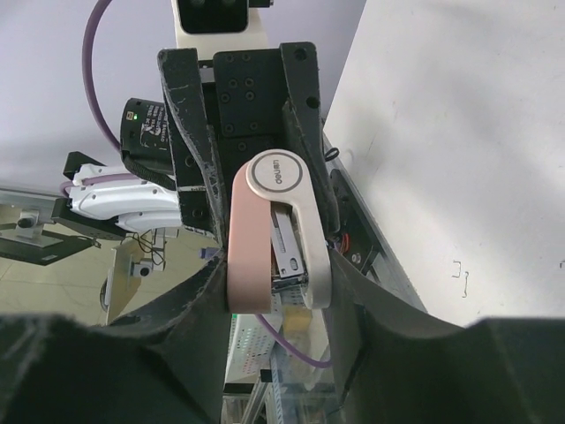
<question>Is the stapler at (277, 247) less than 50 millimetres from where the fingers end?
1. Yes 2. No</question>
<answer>1.</answer>
